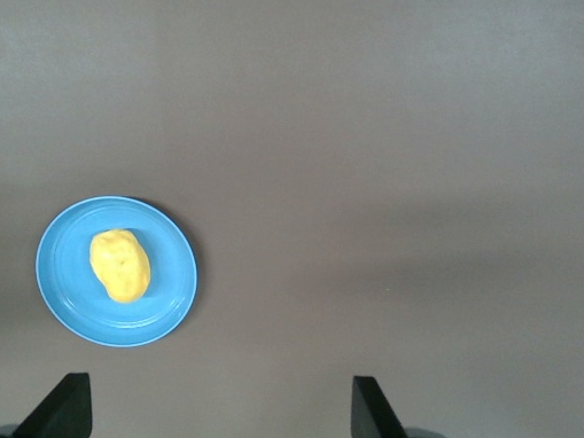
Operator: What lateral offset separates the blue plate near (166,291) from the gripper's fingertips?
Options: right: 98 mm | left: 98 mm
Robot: left: 98 mm
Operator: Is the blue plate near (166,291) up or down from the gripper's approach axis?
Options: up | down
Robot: down
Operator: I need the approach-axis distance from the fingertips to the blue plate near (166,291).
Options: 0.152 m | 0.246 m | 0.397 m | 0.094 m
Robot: 0.397 m
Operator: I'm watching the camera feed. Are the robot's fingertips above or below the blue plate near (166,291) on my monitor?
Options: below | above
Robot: below
